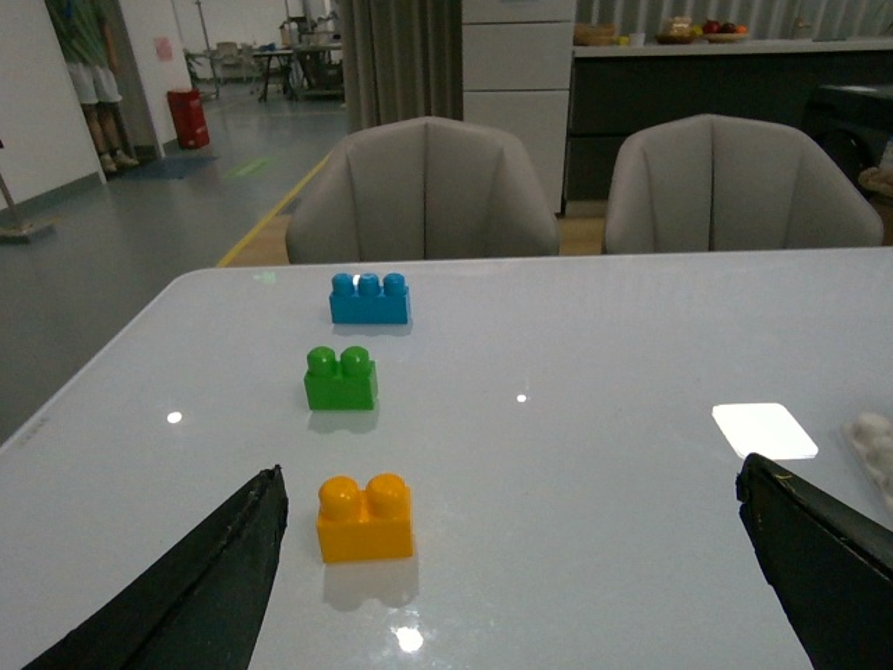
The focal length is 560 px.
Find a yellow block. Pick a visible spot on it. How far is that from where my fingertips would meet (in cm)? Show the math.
Where the fingertips would meet: at (495, 460), depth ~ 10.2 cm
Yellow block: at (364, 518), depth ~ 37.4 cm
Ahead = object depth - fingertip depth = 37.4 - 10.2 = 27.2 cm
Right of the fingertips ~ -6.4 cm
Down from the fingertips ~ 9.7 cm
Straight-line distance = sqrt(ahead**2 + right**2 + down**2) = sqrt(27.2**2 + (-6.4)**2 + 9.7**2) = 29.6 cm
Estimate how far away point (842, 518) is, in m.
0.079
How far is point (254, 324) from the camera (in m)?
0.728
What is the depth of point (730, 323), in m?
0.691
